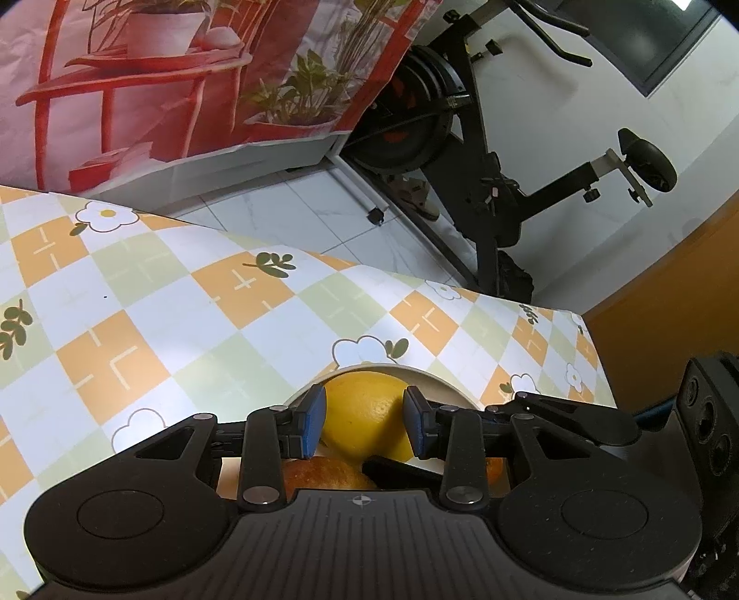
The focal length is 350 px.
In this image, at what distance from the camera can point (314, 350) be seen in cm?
23.5

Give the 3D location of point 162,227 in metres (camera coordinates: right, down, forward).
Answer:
(-0.156, -0.066, 0.232)

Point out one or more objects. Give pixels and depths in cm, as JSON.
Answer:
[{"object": "yellow lemon", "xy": [370, 411], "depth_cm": 15.6}, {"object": "tiled floor", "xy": [296, 208], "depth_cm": 103.2}, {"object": "cream plate", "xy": [439, 381], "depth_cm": 23.5}, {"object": "exercise bike", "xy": [462, 153], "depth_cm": 97.9}]

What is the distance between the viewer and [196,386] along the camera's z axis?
18.2 centimetres

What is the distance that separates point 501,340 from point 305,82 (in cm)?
74.9

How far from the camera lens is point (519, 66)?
3.004ft

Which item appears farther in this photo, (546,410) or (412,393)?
(546,410)

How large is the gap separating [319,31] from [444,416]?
81.3 cm

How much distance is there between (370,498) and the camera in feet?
0.197

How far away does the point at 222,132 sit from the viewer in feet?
2.180

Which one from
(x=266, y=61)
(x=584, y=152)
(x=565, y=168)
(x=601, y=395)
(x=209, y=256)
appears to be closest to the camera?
(x=209, y=256)

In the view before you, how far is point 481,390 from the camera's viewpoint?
0.290m

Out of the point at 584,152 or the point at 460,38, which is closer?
the point at 460,38

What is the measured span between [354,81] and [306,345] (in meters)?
0.877

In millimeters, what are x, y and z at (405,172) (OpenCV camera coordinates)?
(155, -498, 1163)

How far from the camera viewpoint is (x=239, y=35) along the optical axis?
459 millimetres

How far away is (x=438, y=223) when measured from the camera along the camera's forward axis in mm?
1322

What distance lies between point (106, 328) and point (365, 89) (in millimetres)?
981
